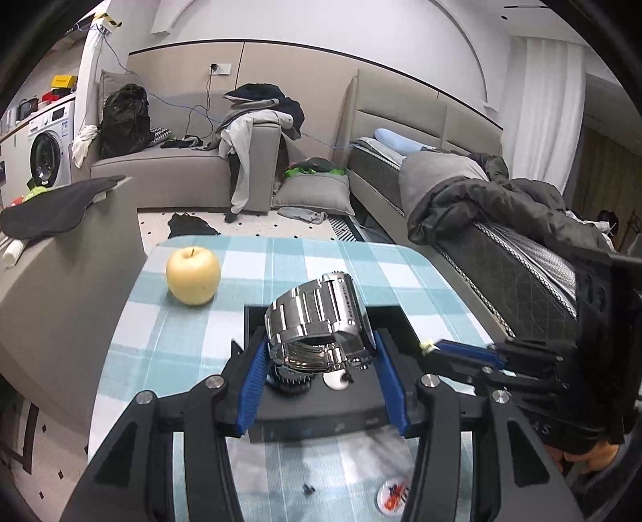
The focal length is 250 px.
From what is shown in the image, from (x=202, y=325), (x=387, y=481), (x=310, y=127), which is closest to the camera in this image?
(x=387, y=481)

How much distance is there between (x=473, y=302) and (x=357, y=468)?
659mm

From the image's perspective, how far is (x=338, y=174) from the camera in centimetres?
155.0

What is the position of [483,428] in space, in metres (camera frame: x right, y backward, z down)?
(0.054, -0.056, 0.051)

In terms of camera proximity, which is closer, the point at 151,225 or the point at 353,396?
the point at 353,396

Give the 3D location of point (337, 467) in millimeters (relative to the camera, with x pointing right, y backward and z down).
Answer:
(16, -177, 179)

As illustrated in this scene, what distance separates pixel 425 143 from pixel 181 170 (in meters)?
1.830

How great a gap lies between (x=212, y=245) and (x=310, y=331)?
39.2 cm

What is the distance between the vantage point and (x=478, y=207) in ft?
2.066

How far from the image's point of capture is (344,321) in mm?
85

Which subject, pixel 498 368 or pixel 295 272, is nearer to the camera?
pixel 498 368

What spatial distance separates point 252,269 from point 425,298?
1.002 feet

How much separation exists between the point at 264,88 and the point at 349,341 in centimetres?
150.9

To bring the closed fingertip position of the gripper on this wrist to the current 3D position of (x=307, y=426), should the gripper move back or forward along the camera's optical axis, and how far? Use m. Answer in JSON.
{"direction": "forward", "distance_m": 0.034}

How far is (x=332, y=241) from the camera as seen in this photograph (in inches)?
20.16

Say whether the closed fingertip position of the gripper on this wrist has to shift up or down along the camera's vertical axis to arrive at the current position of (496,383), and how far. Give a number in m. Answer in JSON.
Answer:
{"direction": "down", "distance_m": 0.030}

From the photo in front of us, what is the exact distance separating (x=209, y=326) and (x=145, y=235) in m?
1.043

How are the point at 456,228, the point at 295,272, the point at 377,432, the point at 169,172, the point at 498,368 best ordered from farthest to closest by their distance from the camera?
the point at 169,172 → the point at 456,228 → the point at 295,272 → the point at 377,432 → the point at 498,368

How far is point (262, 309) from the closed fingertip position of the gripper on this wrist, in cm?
11.6

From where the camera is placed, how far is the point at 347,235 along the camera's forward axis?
4.370ft

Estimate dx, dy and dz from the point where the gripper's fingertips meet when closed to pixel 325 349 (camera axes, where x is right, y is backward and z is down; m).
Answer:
(0.003, -0.004, 0.008)

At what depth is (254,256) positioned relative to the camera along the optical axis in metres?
0.420

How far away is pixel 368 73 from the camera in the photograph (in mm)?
1380

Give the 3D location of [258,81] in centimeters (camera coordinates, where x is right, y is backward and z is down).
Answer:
(-45.5, -135.6, -140.2)

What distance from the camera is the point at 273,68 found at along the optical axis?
1.313m

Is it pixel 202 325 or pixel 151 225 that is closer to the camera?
pixel 202 325

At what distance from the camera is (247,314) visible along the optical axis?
22.0cm
